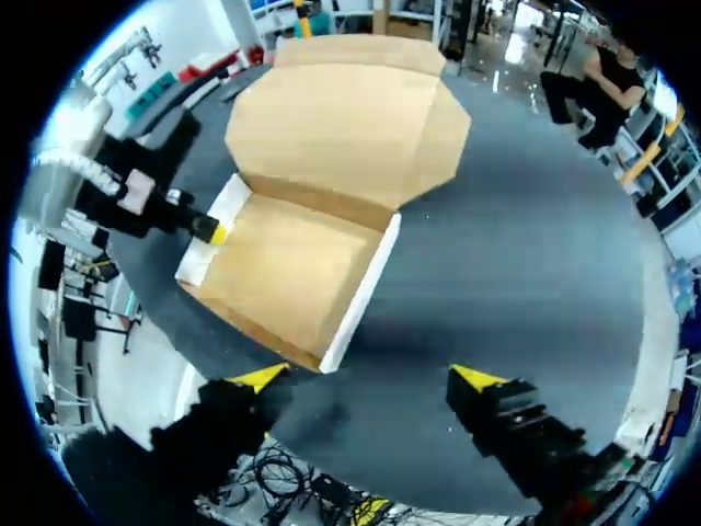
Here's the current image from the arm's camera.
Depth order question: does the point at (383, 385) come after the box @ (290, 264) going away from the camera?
No.

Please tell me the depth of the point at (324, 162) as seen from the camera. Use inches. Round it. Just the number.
7

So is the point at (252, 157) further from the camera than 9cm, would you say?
Yes.

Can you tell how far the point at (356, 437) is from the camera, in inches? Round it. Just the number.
7

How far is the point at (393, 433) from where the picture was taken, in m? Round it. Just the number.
0.18

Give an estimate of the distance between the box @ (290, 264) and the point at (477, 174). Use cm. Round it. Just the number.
25

